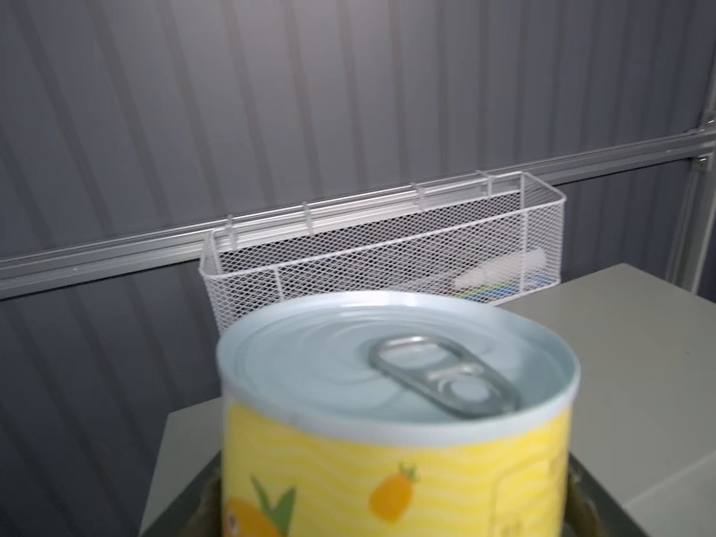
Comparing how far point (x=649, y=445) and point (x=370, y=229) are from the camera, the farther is point (x=370, y=229).
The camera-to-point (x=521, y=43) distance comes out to 43.0 centimetres.
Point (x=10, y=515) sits 51.7 centimetres from the camera.
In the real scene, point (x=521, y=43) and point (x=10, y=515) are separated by 85.0 centimetres, point to point.
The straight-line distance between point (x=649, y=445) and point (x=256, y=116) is 43.6 centimetres.
